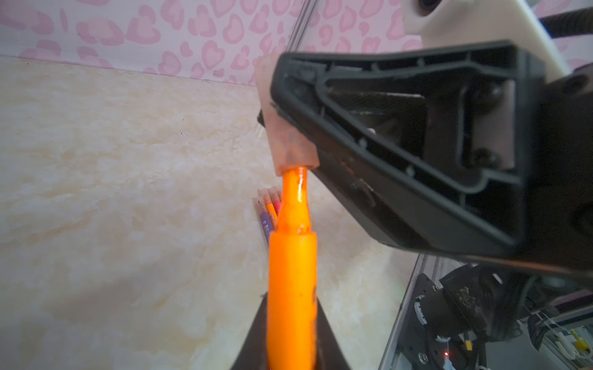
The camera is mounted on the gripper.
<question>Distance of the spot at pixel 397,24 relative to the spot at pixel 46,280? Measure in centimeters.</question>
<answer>Around 82.5 centimeters, point to point.</answer>
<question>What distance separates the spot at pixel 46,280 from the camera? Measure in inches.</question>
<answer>Roughly 7.8 inches.</answer>
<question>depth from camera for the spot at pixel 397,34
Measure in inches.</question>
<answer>The spot at pixel 397,34 sits about 22.9 inches away.</answer>
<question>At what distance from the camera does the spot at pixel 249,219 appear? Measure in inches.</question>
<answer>Its depth is about 13.9 inches.</answer>
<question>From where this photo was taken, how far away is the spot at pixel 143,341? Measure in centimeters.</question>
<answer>20.1 centimeters or so.</answer>
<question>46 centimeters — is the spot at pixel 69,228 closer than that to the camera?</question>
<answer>yes</answer>
